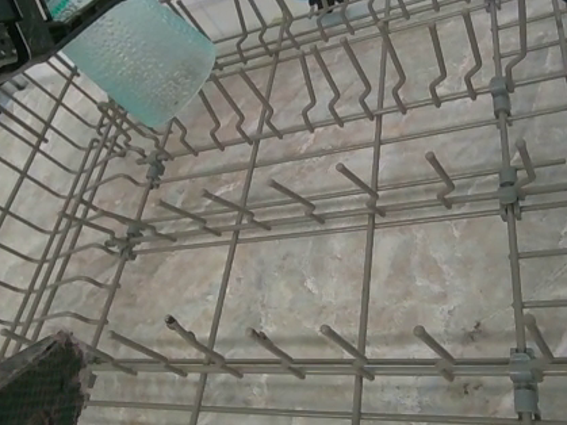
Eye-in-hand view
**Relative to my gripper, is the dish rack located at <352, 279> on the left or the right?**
right

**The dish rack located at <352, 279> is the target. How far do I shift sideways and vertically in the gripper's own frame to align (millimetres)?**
14 right; 160 down

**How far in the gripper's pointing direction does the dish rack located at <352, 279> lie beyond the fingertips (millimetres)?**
231

